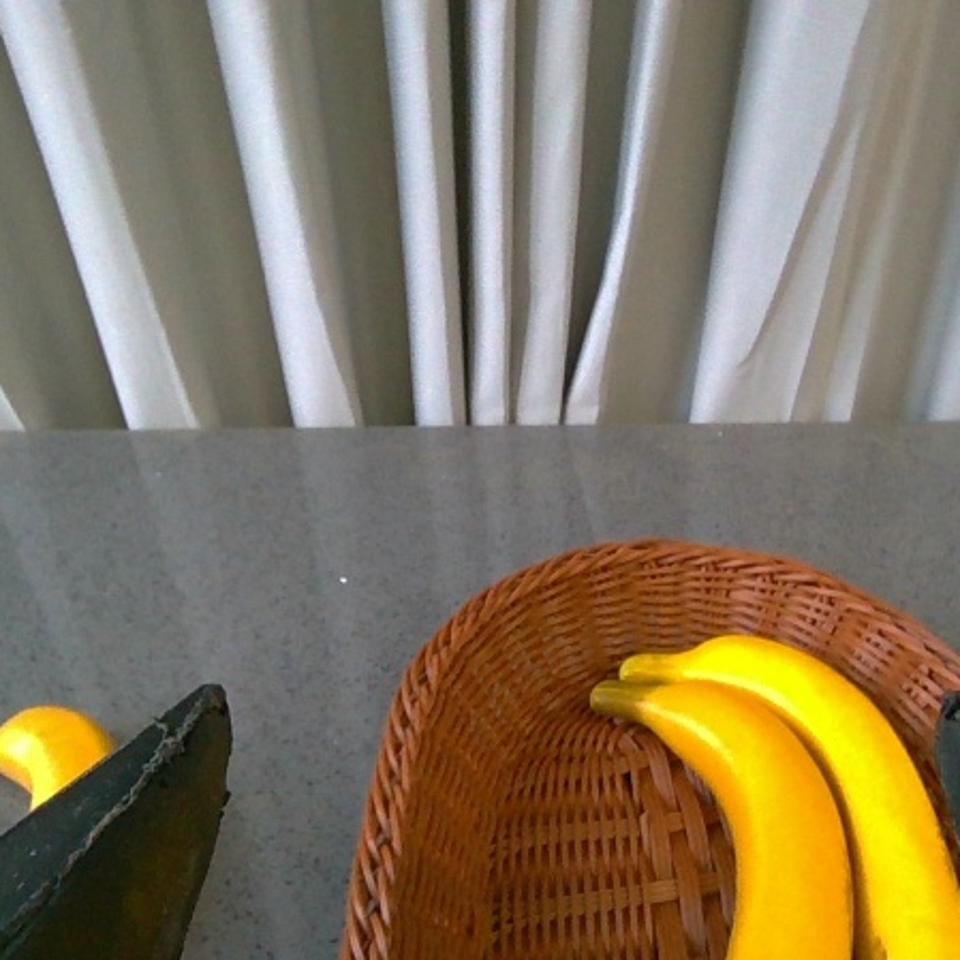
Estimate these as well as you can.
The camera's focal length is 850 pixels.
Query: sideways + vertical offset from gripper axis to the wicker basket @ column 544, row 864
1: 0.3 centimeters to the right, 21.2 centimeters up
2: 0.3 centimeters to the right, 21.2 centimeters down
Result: 2
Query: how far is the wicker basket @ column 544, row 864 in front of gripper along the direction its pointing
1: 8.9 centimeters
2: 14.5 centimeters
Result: 2
